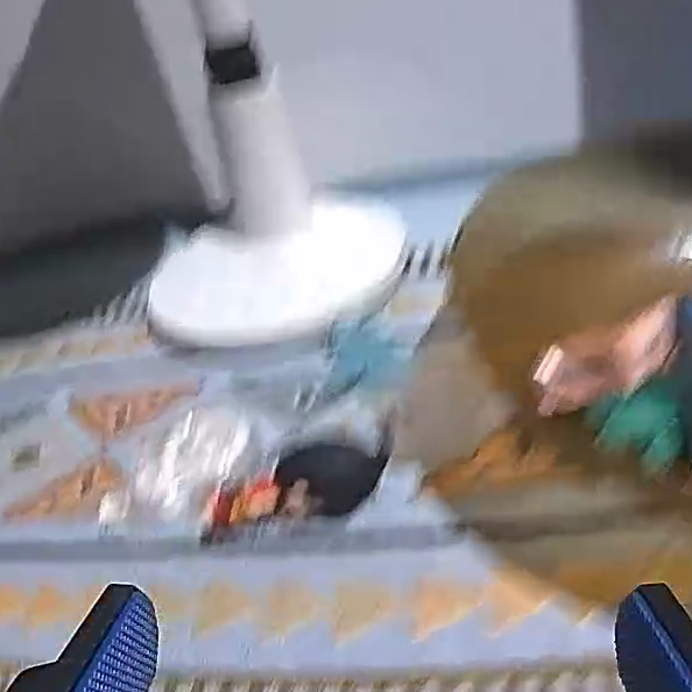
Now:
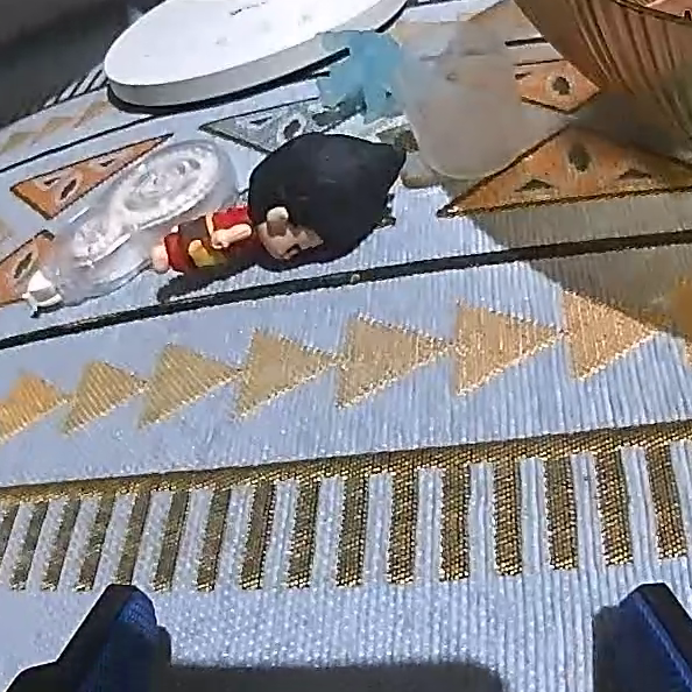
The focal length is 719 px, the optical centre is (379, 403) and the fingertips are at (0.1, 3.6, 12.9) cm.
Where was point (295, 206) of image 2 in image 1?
[311, 483]
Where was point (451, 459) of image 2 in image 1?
[409, 679]
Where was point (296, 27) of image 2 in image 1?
[312, 297]
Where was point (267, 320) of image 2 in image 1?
[285, 570]
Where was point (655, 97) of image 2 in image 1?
[576, 412]
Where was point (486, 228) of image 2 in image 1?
[449, 500]
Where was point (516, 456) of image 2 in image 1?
[453, 679]
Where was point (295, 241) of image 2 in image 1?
[308, 503]
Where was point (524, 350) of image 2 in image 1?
[464, 606]
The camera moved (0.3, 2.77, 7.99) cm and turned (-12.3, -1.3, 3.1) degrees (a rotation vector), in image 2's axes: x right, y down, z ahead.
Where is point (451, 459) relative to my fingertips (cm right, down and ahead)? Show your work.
In image 1: (409, 679)
Lens distortion: too large to triangulate
Depth by eye ≈ 15.0 cm
Right of the camera = (x - centre x) · depth / focal length = (451 - 379) · 15.0 / 719 = 1.5 cm
Down from the camera = (y - centre y) · depth / focal length = (459 - 403) · 15.0 / 719 = 1.2 cm
Offset = (right, down, depth) - fingertips = (1.5, 1.2, 15.0) - (0.1, 3.6, 12.9) = (1.4, -2.4, 2.1) cm
Is that point where the fingertips would close? no
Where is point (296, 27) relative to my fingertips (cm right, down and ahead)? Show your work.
In image 1: (312, 297)
Lens distortion: too large to triangulate
Depth by eye ≈ 27.5 cm
Right of the camera ≈ -3.6 cm
Down from the camera ≈ -16.0 cm
Offset = (right, down, depth) - fingertips = (-3.6, -16.0, 27.5) - (0.1, 3.6, 12.9) = (-3.7, -19.6, 14.6) cm
Is that point where the fingertips would close? no
